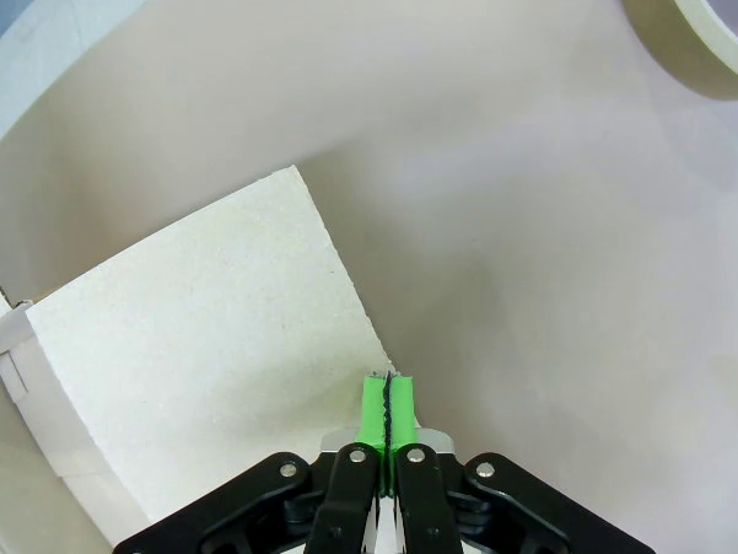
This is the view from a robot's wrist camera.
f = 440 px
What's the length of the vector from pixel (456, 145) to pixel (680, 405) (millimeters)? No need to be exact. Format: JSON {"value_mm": 202}
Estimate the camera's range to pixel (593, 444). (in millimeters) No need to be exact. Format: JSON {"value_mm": 227}
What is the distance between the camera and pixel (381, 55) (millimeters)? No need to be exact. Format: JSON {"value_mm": 196}
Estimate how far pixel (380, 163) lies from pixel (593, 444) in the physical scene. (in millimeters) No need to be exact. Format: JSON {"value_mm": 200}
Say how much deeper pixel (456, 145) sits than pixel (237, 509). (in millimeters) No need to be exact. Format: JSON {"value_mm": 118}
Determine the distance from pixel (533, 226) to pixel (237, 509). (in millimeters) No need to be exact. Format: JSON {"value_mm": 178}
